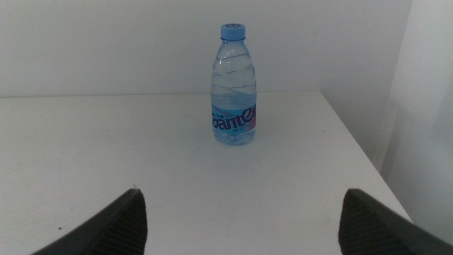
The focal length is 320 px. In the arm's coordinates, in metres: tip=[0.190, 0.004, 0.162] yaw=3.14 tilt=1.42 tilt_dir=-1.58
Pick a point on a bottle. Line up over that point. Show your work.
Bottle: at (235, 84)
Spot straight below the gripper: below the image
Gap right in the image: about 0.006 m
Gap up in the image: about 0.304 m
Image right, in the arm's axes = (cos(yaw), sin(yaw)) = (cos(3.14), sin(3.14)) = (-1.000, 0.002)
Image up, in the arm's axes = (-sin(yaw), cos(yaw)) = (-0.002, -1.000)
Move = gap right * image right + gap up * image up = 0.006 * (-1.000, 0.002) + 0.304 * (-0.002, -1.000) = (-0.007, -0.304) m
New position = tip + move = (0.190, 0.004) + (-0.007, -0.304) = (0.183, -0.300) m
Length of the move = sqrt((-0.007)^2 + (-0.304)^2) = 0.304 m
Already lined up (within 0.02 m)? 0.304 >= 0.02, so no
